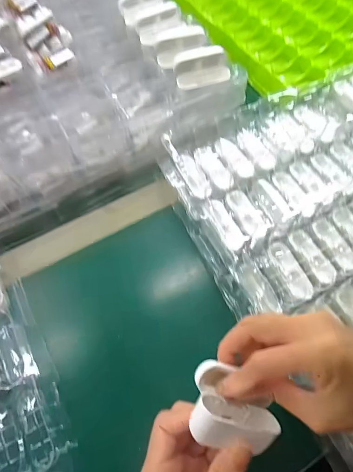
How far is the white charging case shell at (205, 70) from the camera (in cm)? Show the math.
Endpoints: (174, 73), (227, 59)
True size: about 6.6 cm
Size in pixels = sqrt((227 - 174)^2 + (73 - 59)^2) = 55 px
Focal length: about 330 px
Distance from the camera = focal length * true size / size in pixels = 330 * 6.6 / 55 = 39.6 cm
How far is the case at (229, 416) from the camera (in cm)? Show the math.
Endpoints: (214, 359), (214, 449)
True size: about 6.3 cm
Size in pixels = 449 - 359 = 90 px
Distance from the camera = focal length * true size / size in pixels = 330 * 6.3 / 90 = 23.1 cm
